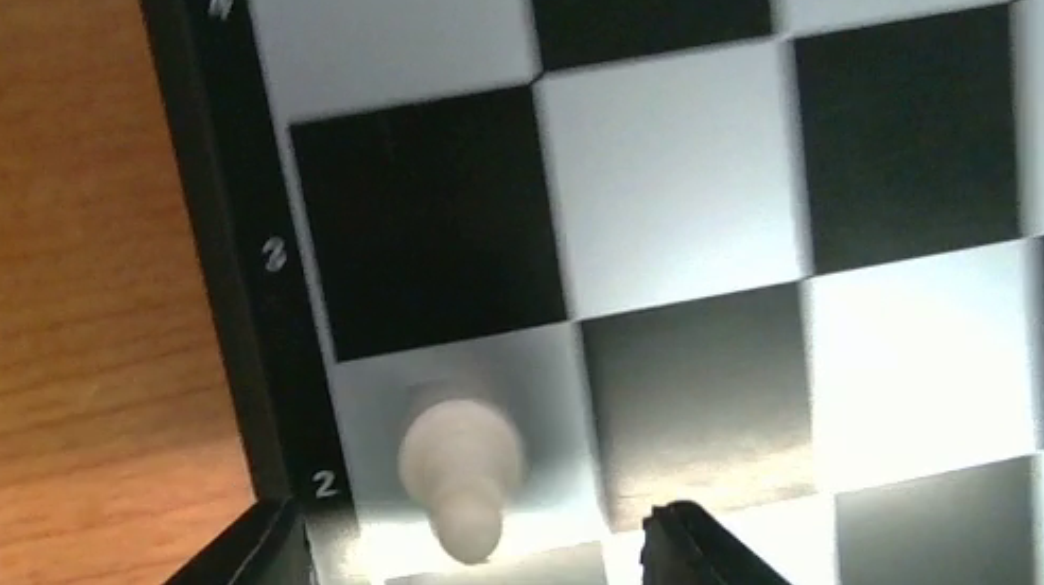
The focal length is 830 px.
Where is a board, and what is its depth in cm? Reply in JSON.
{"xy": [697, 79], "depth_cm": 10.5}
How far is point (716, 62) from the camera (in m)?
0.10
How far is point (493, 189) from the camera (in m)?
0.11
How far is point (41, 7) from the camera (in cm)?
11.4
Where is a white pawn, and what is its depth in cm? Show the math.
Location: (461, 452)
Edge pixels: (421, 505), (521, 441)
Size in the image = √((521 - 421)² + (505 - 441)²) = 119 px
Actual size ≈ 1.6 cm
Depth = focal length · actual size / size in the image = 830 · 1.6 / 119 = 11.2 cm
